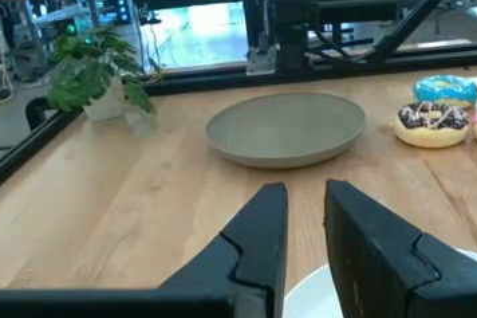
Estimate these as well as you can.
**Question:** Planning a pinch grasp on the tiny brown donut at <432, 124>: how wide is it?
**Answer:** 7.9 centimetres

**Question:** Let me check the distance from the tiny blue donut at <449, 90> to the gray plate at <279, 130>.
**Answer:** 22.7 centimetres

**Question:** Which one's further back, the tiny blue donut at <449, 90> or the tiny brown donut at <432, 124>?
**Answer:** the tiny blue donut

